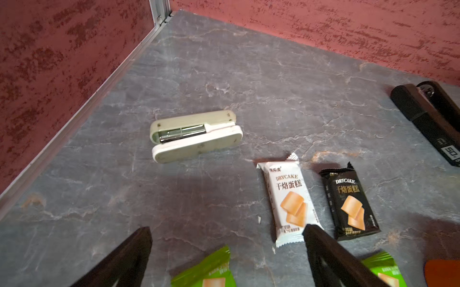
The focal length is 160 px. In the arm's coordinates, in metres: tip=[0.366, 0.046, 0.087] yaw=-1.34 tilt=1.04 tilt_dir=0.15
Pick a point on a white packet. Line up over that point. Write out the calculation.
White packet: pixel (286, 199)
Spot straight below the gripper: (218, 241)
Offset right in the image ≈ 0.070 m
Offset up in the image ≈ 0.036 m
Image right, in the arm's axes = (cos(yaw), sin(yaw)) = (cos(-1.34), sin(-1.34)) = (0.229, -0.973)
Image up, in the arm's axes = (-sin(yaw), cos(yaw)) = (0.973, 0.229)
Move = offset right × image right + offset up × image up = 0.070 × (0.229, -0.973) + 0.036 × (0.973, 0.229) = (0.051, -0.060) m
Target = tip + move = (0.366, 0.046) + (0.051, -0.060) = (0.417, -0.014) m
Distance to move = √(0.051² + (-0.060)²) = 0.079 m
Already lined up (within 0.02 m)? 0.079 ≥ 0.02, so no
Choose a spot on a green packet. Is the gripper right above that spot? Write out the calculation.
Green packet: pixel (203, 273)
Spot straight below the gripper: (218, 241)
Offset right in the image ≈ -0.013 m
Offset up in the image ≈ -0.023 m
Image right, in the arm's axes = (cos(yaw), sin(yaw)) = (cos(-1.34), sin(-1.34)) = (0.229, -0.973)
Image up, in the arm's axes = (-sin(yaw), cos(yaw)) = (0.973, 0.229)
Move = offset right × image right + offset up × image up = -0.013 × (0.229, -0.973) + (-0.023) × (0.973, 0.229) = (-0.025, 0.007) m
Target = tip + move = (0.366, 0.046) + (-0.025, 0.007) = (0.341, 0.053) m
Distance to move = √((-0.025)² + 0.007²) = 0.026 m
Lined up (within 0.02 m)? 0.026 ≥ 0.02, so no
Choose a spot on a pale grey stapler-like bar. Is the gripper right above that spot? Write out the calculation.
Pale grey stapler-like bar: pixel (197, 135)
Spot straight below the gripper: (218, 241)
Offset right in the image ≈ -0.029 m
Offset up in the image ≈ 0.093 m
Image right, in the arm's axes = (cos(yaw), sin(yaw)) = (cos(-1.34), sin(-1.34)) = (0.229, -0.973)
Image up, in the arm's axes = (-sin(yaw), cos(yaw)) = (0.973, 0.229)
Move = offset right × image right + offset up × image up = -0.029 × (0.229, -0.973) + 0.093 × (0.973, 0.229) = (0.084, 0.050) m
Target = tip + move = (0.366, 0.046) + (0.084, 0.050) = (0.450, 0.096) m
Distance to move = √(0.084² + 0.050²) = 0.098 m
Lined up (within 0.02 m)? 0.098 ≥ 0.02, so no
